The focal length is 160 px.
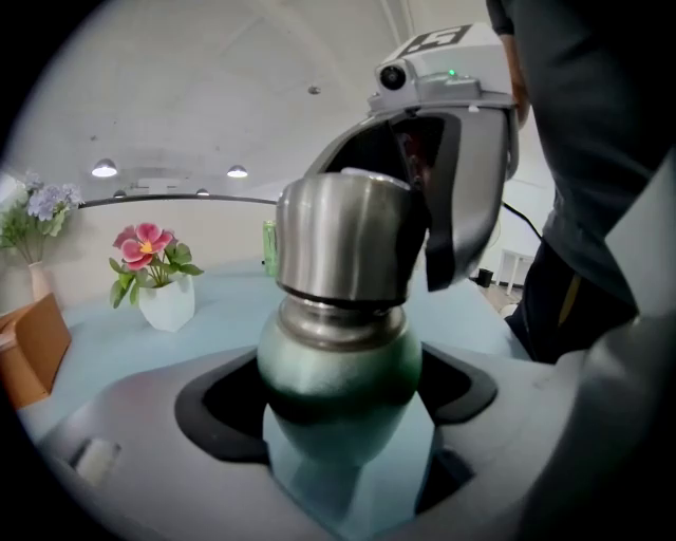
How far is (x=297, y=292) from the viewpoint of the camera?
0.075m

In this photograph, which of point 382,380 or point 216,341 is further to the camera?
point 216,341

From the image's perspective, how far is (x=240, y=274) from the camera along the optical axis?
42.6cm

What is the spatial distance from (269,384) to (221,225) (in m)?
0.653

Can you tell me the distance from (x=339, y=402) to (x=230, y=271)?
0.524 metres

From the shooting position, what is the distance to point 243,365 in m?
0.075

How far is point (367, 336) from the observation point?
74mm

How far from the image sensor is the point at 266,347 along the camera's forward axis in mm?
83

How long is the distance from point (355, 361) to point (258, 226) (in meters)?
0.759

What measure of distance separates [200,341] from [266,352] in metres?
0.159

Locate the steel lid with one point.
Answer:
[344, 239]

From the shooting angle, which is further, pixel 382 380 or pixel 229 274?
pixel 229 274

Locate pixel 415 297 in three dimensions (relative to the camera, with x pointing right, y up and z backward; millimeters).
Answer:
(160, -62, -315)

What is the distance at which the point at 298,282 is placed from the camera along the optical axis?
73mm

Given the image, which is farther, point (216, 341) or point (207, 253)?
point (207, 253)

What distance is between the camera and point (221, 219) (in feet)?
1.688

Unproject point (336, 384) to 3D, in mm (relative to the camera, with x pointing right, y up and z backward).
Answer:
(-2, -56, -67)

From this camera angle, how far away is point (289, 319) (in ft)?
0.264
